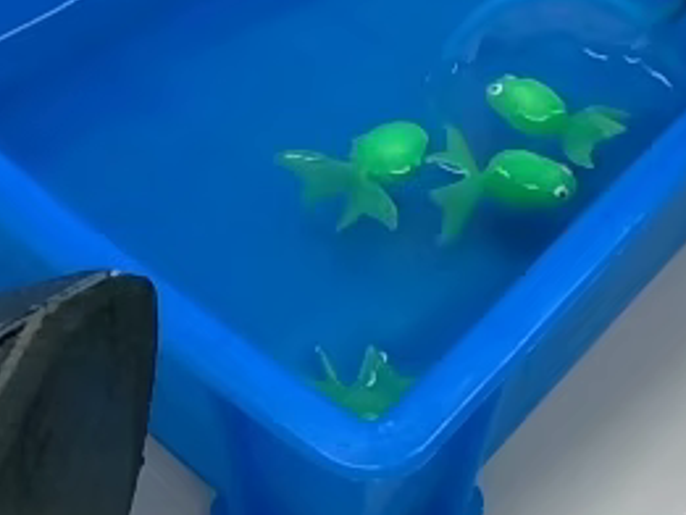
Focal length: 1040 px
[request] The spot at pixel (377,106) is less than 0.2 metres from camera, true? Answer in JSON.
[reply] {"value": false}
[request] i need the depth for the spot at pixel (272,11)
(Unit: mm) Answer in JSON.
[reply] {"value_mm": 317}
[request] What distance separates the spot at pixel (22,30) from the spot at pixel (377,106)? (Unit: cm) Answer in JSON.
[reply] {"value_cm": 9.7}
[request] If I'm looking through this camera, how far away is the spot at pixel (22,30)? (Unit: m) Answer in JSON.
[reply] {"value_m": 0.293}
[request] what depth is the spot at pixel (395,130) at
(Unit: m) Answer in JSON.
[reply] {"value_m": 0.276}
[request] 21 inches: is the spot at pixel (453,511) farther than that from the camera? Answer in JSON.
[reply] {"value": false}
